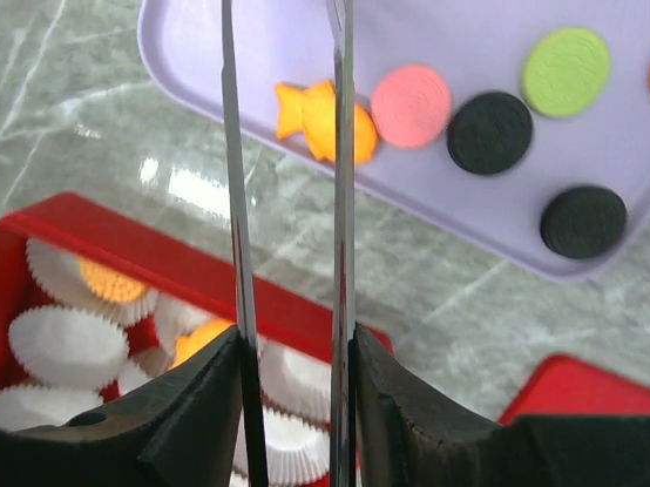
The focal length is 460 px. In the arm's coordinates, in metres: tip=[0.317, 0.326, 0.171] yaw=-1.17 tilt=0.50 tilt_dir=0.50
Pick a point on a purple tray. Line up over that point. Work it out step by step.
Purple tray: pixel (622, 146)
Going straight down, the gripper lands at: (320, 218)
Offset right in the image ~ 0.174 m
Offset up in the image ~ 0.047 m
Image right, in the arm's axes = (cos(yaw), sin(yaw)) = (cos(-1.17), sin(-1.17)) = (0.390, -0.921)
Image up, in the arm's axes = (-sin(yaw), cos(yaw)) = (0.921, 0.390)
Move = offset right * image right + offset up * image up = 0.174 * (0.390, -0.921) + 0.047 * (0.921, 0.390) = (0.111, -0.142) m
Goal = tip + move = (0.317, 0.326) + (0.111, -0.142) = (0.428, 0.184) m
Distance to move = sqrt(0.111**2 + (-0.142)**2) = 0.180 m
Lined up before moving (within 0.02 m)? 0.180 >= 0.02, so no
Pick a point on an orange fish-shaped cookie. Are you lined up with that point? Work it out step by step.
Orange fish-shaped cookie: pixel (306, 110)
Going straight down, the gripper lands at: (320, 218)
Offset right in the image ~ -0.007 m
Offset up in the image ~ 0.065 m
Image right, in the arm's axes = (cos(yaw), sin(yaw)) = (cos(-1.17), sin(-1.17)) = (0.390, -0.921)
Image up, in the arm's axes = (-sin(yaw), cos(yaw)) = (0.921, 0.390)
Move = offset right * image right + offset up * image up = -0.007 * (0.390, -0.921) + 0.065 * (0.921, 0.390) = (0.057, 0.032) m
Goal = tip + move = (0.317, 0.326) + (0.057, 0.032) = (0.374, 0.358) m
Distance to move = sqrt(0.057**2 + 0.032**2) = 0.065 m
Lined up (within 0.02 m)? 0.065 >= 0.02, so no
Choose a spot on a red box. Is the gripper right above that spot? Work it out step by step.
Red box: pixel (68, 222)
Going straight down, the gripper lands at: (320, 218)
Offset right in the image ~ -0.140 m
Offset up in the image ~ 0.007 m
Image right, in the arm's axes = (cos(yaw), sin(yaw)) = (cos(-1.17), sin(-1.17)) = (0.390, -0.921)
Image up, in the arm's axes = (-sin(yaw), cos(yaw)) = (0.921, 0.390)
Move = offset right * image right + offset up * image up = -0.140 * (0.390, -0.921) + 0.007 * (0.921, 0.390) = (-0.048, 0.132) m
Goal = tip + move = (0.317, 0.326) + (-0.048, 0.132) = (0.269, 0.458) m
Distance to move = sqrt((-0.048)**2 + 0.132**2) = 0.140 m
Lined up (within 0.02 m)? 0.140 >= 0.02, so no
